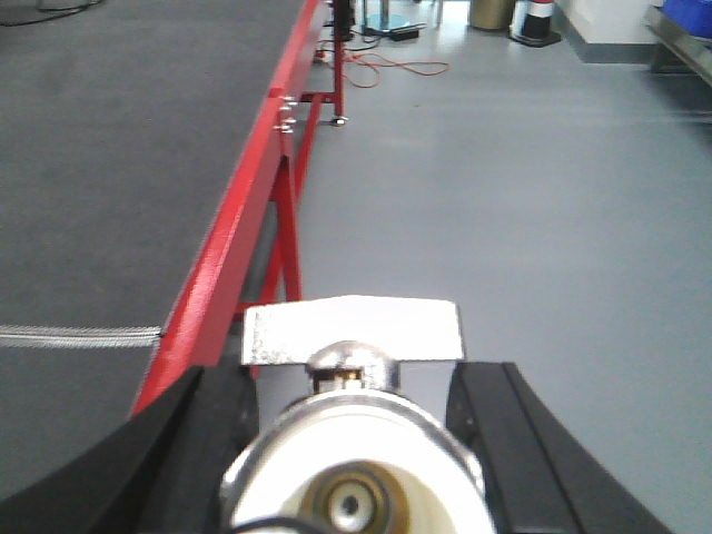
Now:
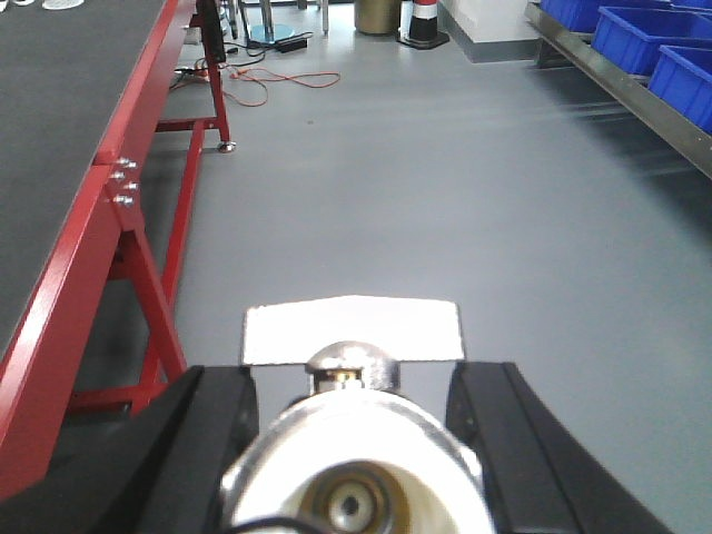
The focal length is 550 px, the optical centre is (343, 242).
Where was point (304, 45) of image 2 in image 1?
[416, 35]
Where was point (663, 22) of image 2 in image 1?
out of view
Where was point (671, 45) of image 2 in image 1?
out of view
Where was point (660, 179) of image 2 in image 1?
out of view
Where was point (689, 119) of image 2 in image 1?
out of view
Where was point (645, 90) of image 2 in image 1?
out of view
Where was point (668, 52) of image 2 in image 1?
out of view
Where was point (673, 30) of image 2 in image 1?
out of view
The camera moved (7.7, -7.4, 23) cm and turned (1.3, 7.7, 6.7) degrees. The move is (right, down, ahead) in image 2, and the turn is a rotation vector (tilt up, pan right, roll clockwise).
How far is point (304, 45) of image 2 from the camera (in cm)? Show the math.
Same point in image 1: (416, 35)
Lens distortion: small
Corrected for the turn = (416, 35) rotated by (-1.3, -7.7, -6.7) degrees = (318, 48)
Parallax in x = 318 − 304 = 14 px
Pixels from centre = 318 − 343 = -25 px
Depth = (focal length × move right − pixels from centre × move ahead) / parallax = (550 × 7.7 − (-25) × 23) / 14 = (4235 − (-575)) / 14 = 4810 / 14 = 343.6 cm
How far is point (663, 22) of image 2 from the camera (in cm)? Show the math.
Same point in image 1: out of view, so can't triangulate
Estimated depth ≈ 224.5 cm
